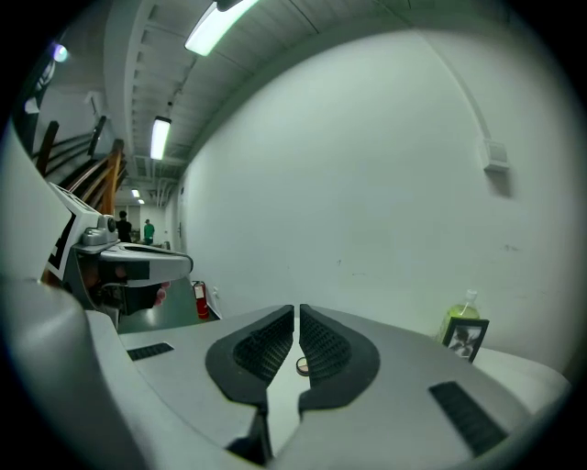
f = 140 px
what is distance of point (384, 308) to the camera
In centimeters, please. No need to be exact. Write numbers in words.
forty-one centimetres
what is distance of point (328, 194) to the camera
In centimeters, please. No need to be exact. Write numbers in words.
fifty-three centimetres
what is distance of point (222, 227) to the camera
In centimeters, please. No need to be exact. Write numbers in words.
one hundred nine centimetres
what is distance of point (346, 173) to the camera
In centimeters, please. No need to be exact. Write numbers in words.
forty-eight centimetres
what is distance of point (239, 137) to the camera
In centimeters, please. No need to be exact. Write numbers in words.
ninety-two centimetres
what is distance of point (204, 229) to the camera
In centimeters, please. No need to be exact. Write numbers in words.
one hundred thirty-eight centimetres
